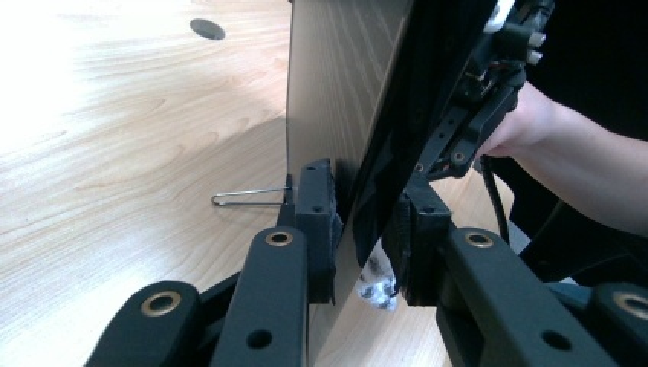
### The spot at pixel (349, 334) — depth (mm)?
285

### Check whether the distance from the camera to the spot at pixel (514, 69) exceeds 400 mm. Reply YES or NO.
NO

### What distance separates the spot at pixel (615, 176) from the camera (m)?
0.304

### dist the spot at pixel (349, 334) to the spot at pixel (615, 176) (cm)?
28.3

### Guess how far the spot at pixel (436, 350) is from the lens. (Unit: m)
0.312

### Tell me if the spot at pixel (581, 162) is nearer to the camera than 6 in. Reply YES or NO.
NO

